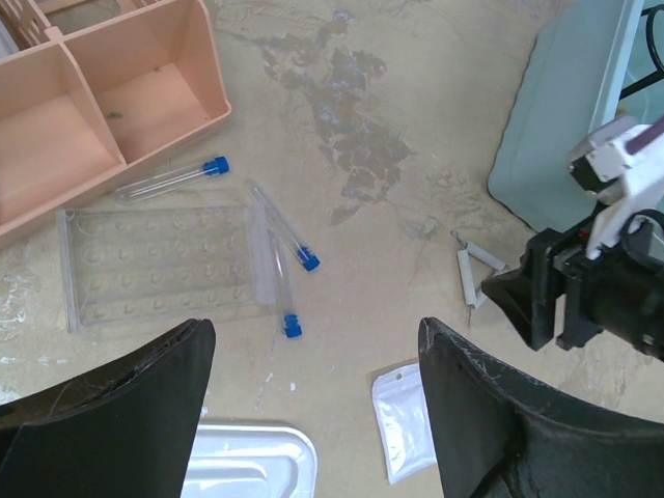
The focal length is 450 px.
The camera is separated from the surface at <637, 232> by 281 mm.
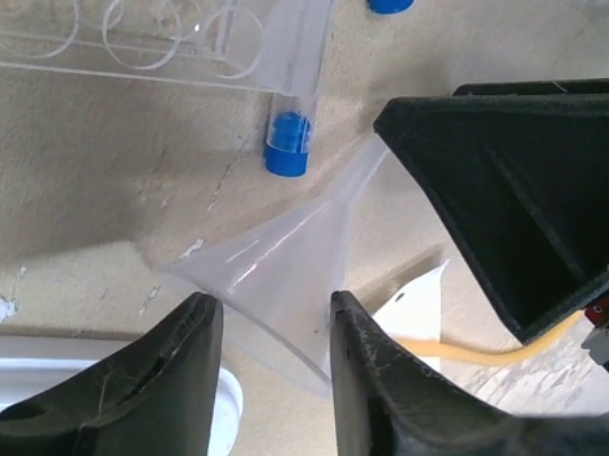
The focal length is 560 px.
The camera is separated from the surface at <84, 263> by 155 mm.
